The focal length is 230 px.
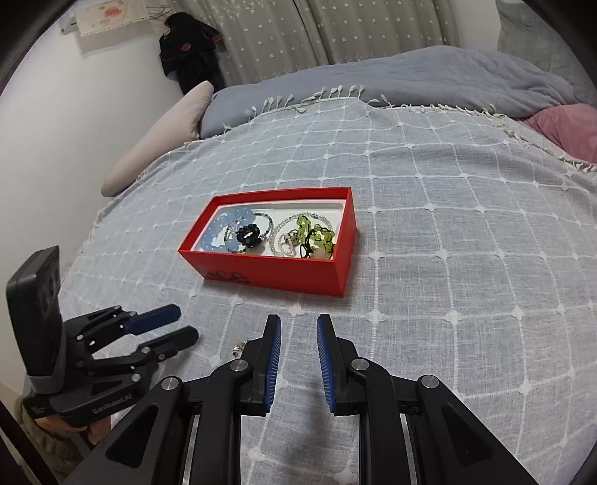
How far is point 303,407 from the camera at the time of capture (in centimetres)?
15.8

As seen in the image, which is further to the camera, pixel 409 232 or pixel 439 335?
pixel 409 232

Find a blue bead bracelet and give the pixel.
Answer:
(224, 231)

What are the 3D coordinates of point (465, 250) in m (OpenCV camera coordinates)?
(0.173, -0.014, 0.195)

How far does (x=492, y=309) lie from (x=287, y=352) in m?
0.19

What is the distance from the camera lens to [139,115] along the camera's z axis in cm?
124.6

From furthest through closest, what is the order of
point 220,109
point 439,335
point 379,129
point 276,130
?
point 220,109, point 276,130, point 379,129, point 439,335

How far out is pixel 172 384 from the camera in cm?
6.5

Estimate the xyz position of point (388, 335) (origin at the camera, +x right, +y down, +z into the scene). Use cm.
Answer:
(7.4, 6.0, 17.5)

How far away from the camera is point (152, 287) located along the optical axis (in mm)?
302

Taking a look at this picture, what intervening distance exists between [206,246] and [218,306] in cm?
7.0

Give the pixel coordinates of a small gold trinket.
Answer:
[239, 347]

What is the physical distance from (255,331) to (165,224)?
33.1 centimetres

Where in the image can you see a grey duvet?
(429,78)

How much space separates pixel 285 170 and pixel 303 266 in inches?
9.97

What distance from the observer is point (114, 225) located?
1.775ft

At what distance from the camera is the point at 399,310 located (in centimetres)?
18.5

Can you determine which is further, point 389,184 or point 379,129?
point 379,129

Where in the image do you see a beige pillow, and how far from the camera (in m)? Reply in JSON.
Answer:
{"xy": [164, 131], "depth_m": 0.690}

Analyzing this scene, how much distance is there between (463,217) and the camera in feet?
0.72

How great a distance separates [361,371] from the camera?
7.6 cm
